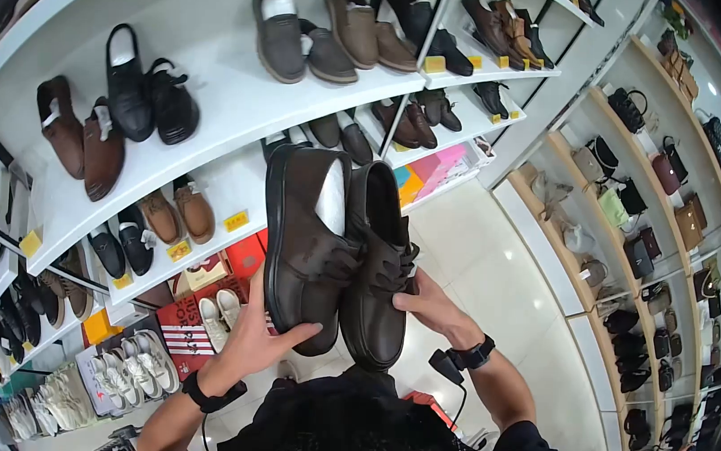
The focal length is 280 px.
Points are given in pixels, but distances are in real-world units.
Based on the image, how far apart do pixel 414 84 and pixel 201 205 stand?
0.698 metres

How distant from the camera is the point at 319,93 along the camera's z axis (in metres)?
0.544

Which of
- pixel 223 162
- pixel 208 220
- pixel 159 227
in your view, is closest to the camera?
pixel 159 227

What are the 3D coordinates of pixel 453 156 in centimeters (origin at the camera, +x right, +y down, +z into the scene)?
(49.2, -36.4, 136.6)

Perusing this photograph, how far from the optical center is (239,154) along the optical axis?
0.882m

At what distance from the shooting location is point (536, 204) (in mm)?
1826

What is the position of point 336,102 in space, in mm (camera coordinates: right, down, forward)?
(-49, -267, 552)

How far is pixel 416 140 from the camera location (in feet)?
3.289

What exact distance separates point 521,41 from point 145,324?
6.372ft

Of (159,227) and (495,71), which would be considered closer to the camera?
(159,227)

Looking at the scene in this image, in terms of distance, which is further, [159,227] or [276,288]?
[159,227]

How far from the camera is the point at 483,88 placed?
122.2 centimetres

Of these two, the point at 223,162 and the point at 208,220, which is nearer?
the point at 208,220

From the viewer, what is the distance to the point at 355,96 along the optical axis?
0.567 m

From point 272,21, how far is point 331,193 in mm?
436

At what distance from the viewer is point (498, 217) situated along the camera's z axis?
1988mm

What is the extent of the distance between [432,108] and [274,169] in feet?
3.247

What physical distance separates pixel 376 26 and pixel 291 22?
0.226 metres

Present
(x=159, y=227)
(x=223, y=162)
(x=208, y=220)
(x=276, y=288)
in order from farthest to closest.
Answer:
(x=223, y=162) → (x=208, y=220) → (x=159, y=227) → (x=276, y=288)

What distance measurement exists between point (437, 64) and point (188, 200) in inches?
32.37

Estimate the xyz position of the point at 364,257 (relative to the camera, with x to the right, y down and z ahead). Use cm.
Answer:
(0.5, 3.7, 32.0)

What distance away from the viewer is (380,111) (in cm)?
107.3

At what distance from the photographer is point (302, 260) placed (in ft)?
0.981
